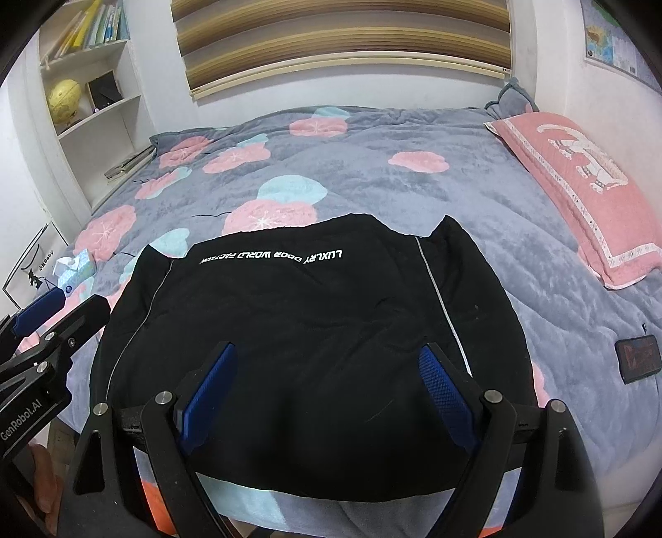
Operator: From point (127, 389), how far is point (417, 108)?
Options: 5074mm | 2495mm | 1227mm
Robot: 1227mm
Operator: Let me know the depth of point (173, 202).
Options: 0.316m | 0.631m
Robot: 0.631m
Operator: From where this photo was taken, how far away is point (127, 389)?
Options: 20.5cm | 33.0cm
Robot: 20.5cm
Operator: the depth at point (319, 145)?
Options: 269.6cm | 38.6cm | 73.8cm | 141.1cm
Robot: 73.8cm
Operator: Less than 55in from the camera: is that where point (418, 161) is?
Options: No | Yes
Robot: Yes
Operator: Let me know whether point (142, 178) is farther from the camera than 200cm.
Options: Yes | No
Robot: No
